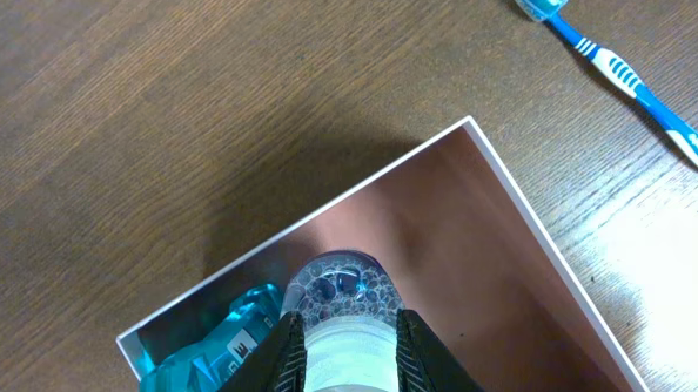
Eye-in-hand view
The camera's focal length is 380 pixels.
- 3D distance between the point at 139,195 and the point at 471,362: 10 inches
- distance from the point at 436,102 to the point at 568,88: 4 inches
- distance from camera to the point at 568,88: 10 inches
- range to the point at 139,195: 11 inches
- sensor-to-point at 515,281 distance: 10 inches
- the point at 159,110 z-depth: 11 inches
